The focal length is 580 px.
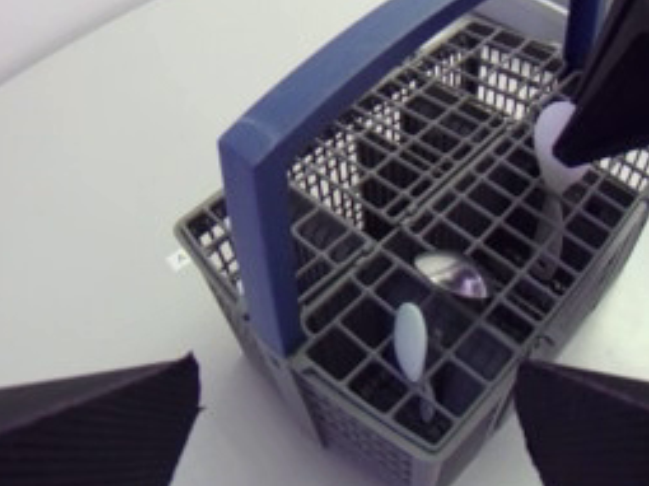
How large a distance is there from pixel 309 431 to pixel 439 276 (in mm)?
122

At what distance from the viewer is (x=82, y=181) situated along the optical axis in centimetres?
44.6

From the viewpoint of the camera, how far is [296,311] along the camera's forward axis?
0.20 m

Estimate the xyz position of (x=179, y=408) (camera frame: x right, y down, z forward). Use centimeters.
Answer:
(-2.6, 2.9, 9.6)

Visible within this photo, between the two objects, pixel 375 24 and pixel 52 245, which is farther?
pixel 52 245

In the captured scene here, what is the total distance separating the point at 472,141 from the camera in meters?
0.26

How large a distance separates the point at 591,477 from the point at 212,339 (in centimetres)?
29.1

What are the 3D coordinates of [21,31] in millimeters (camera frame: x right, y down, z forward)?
(-346, -235, 559)

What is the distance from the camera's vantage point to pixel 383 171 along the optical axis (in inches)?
10.10

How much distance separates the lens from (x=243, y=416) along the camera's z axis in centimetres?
31.3

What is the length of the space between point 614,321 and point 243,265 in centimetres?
24.4

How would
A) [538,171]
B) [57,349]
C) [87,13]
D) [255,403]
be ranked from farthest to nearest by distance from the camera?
[87,13], [57,349], [255,403], [538,171]

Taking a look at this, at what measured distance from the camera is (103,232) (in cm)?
41.0

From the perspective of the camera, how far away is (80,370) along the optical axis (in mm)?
340

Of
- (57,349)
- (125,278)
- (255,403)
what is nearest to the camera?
(255,403)

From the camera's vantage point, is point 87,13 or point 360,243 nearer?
point 360,243

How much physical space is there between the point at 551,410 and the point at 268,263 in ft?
0.35

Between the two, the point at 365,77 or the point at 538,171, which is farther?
the point at 538,171

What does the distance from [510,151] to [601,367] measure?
5.84 inches

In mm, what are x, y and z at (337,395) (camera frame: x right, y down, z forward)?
(4, 56, 205)

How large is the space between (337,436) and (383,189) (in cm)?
11.6

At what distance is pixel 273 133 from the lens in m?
0.15

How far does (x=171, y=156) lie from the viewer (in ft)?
1.48
